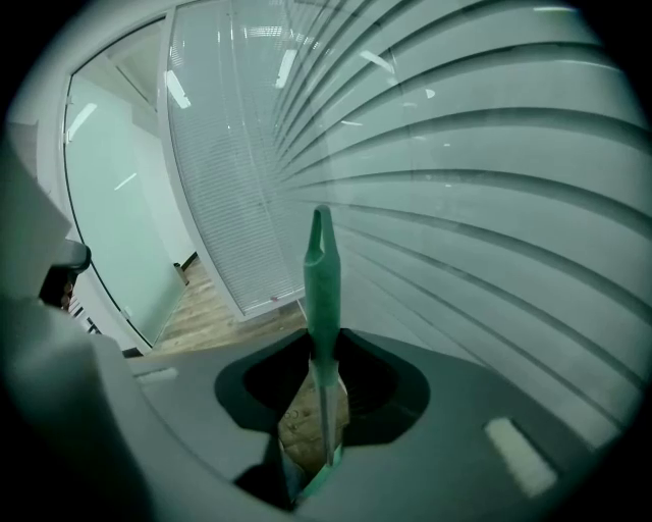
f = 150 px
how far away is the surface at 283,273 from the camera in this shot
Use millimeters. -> Approximately 1030 mm
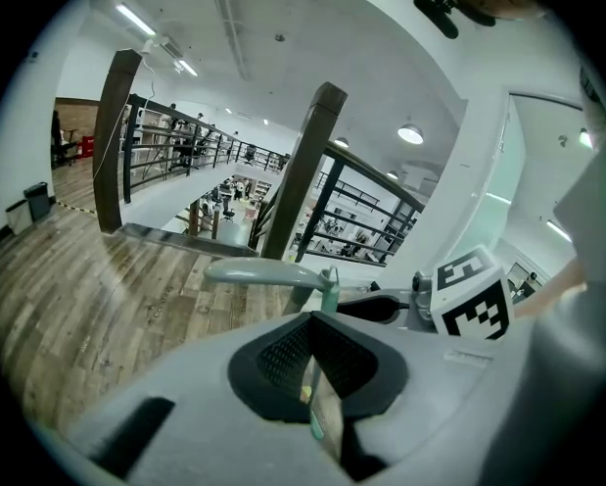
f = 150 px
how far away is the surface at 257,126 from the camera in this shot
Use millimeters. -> Approximately 5009 mm
